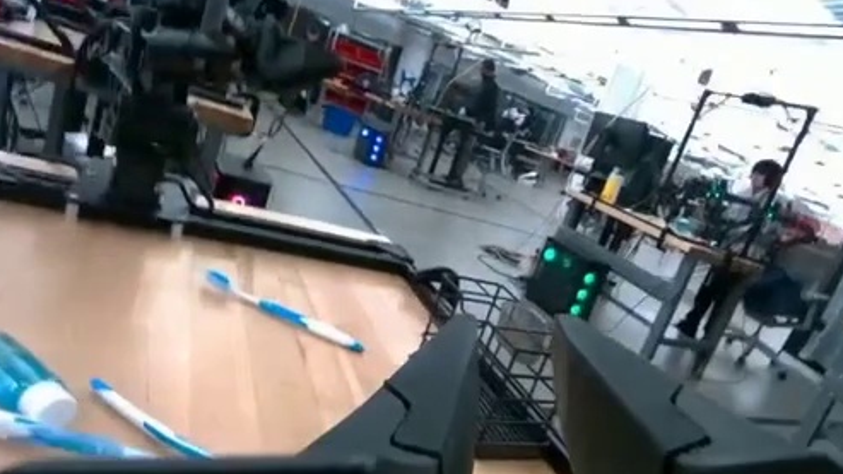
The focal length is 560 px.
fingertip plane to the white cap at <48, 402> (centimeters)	17
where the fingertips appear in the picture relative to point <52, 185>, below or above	below
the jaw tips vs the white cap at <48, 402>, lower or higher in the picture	higher
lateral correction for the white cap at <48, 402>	left
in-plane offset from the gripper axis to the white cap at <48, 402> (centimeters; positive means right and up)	(-26, -15)
